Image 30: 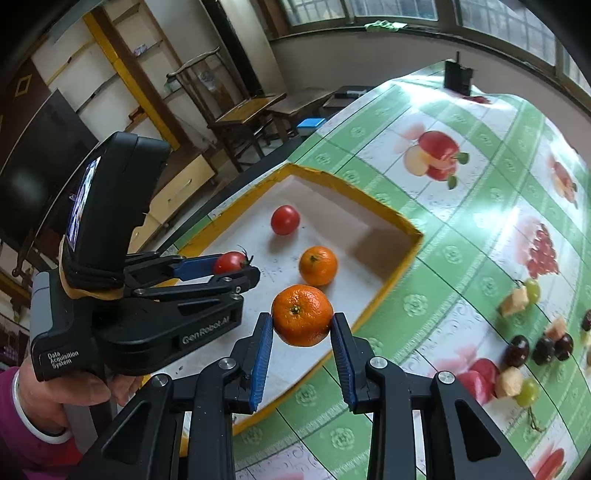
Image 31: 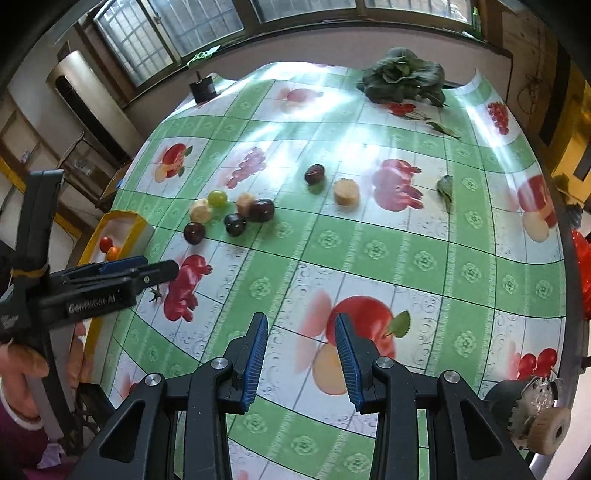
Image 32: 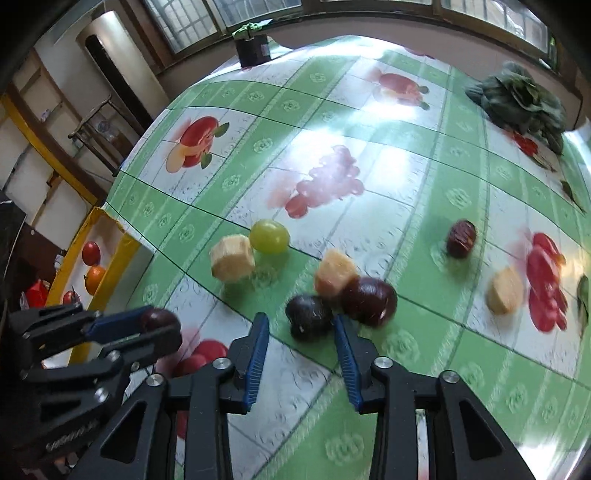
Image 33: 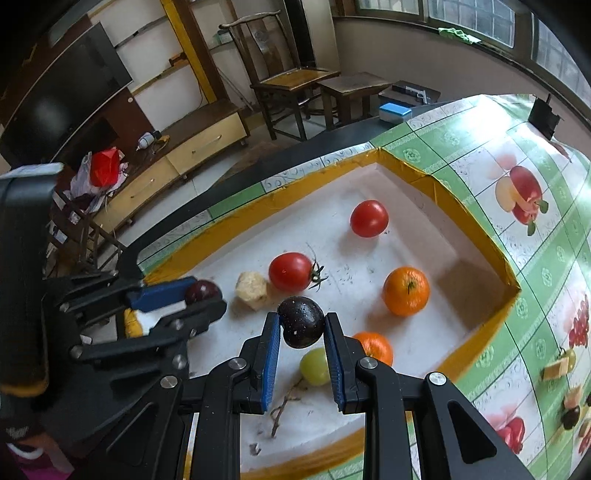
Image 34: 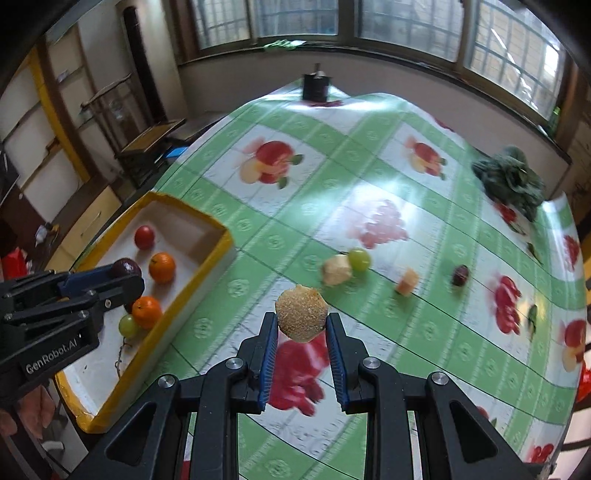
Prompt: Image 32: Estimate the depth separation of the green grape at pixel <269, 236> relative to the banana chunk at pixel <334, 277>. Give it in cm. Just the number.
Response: 2.8

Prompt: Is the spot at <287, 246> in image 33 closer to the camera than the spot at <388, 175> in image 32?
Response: no

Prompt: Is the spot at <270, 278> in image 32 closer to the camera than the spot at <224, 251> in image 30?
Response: yes

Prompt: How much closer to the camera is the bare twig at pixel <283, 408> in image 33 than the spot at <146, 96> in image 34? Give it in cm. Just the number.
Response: 92.9

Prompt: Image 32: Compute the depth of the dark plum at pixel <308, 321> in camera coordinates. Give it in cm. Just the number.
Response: 11.6

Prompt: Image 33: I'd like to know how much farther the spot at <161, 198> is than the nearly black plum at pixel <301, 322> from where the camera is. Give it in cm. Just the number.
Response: 139.8

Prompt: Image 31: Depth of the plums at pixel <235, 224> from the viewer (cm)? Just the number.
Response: 24.7

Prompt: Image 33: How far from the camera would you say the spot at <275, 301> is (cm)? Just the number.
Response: 18.6

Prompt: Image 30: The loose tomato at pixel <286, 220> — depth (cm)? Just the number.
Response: 23.4

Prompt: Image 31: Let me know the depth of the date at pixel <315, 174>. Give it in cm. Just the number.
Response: 25.4

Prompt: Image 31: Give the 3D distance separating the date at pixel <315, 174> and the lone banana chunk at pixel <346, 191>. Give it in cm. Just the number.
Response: 4.6

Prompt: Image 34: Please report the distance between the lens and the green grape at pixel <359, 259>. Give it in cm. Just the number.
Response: 22.9

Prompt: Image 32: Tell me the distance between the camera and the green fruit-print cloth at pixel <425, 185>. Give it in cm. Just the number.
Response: 15.8

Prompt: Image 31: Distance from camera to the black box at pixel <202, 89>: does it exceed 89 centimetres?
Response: no

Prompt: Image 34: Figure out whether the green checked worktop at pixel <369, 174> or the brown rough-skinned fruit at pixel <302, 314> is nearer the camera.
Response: brown rough-skinned fruit

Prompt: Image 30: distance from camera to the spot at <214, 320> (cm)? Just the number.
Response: 10.8

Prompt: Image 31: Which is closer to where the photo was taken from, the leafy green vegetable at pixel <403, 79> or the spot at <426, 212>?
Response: spot at <426, 212>

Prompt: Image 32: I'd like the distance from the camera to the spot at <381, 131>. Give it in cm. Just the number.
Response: 19.8

